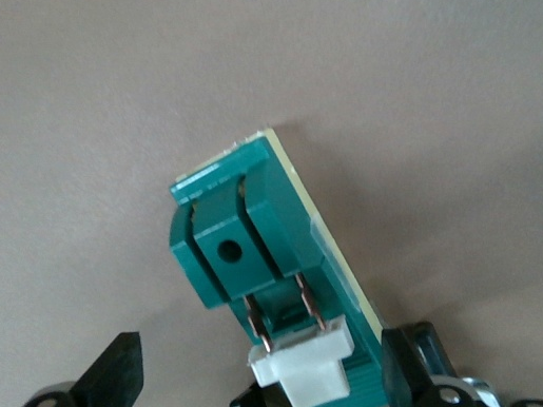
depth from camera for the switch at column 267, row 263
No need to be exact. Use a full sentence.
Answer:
The depth of the switch at column 267, row 263 is 5 in.
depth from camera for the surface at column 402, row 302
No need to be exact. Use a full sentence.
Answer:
The depth of the surface at column 402, row 302 is 7 in.
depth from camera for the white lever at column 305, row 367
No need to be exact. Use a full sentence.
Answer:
The depth of the white lever at column 305, row 367 is 6 in.
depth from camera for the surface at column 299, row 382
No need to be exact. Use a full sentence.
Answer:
The depth of the surface at column 299, row 382 is 6 in.
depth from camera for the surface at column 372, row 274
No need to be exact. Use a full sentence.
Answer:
The depth of the surface at column 372, row 274 is 7 in.
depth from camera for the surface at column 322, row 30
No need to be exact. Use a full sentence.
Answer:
The depth of the surface at column 322, row 30 is 6 in.
